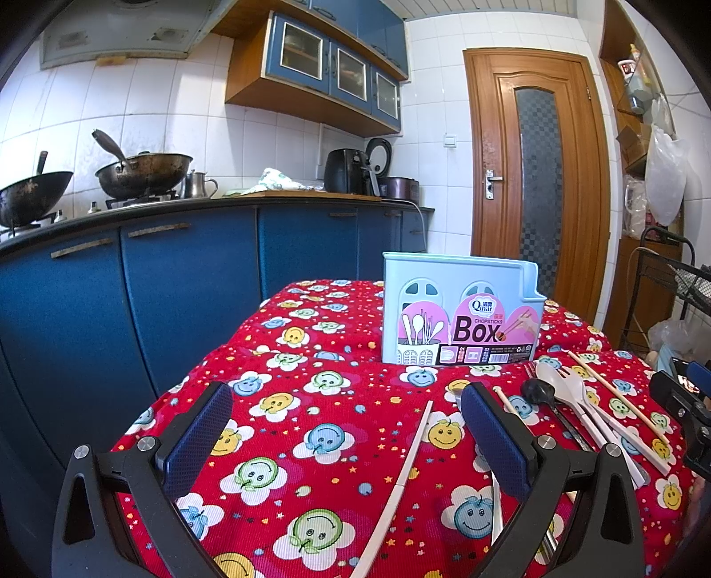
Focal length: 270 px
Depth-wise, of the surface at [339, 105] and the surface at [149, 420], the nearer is the surface at [149, 420].
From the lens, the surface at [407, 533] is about 10.3 cm away.
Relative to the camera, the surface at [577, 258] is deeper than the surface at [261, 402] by 92.0 cm.
